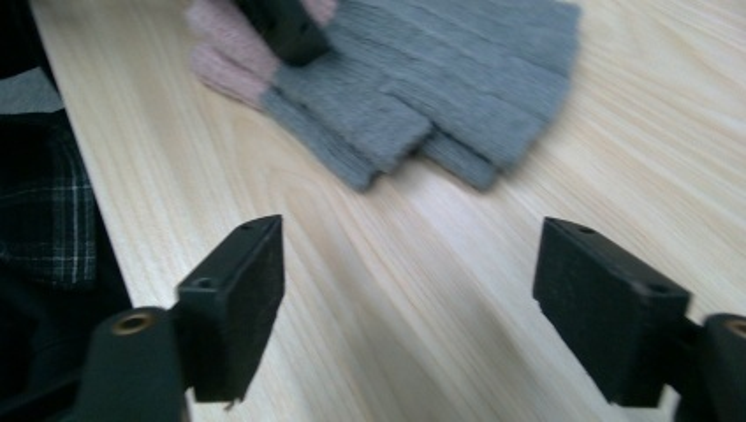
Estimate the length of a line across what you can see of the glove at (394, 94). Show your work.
Actual span ≈ 14.5 cm
Edge pixels: (233, 94), (562, 94)
Span in the image = 562 - 233 = 329 px
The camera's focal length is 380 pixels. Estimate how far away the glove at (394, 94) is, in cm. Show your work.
Distance from the camera = focal length * actual span / span in the image = 380 * 14.5 / 329 = 16.7 cm
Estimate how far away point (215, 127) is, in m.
0.18
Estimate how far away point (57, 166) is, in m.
0.27
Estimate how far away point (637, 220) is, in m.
0.14
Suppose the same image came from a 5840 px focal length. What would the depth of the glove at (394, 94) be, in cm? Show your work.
Distance from the camera = focal length * actual span / span in the image = 5840 * 14.5 / 329 = 257.4 cm
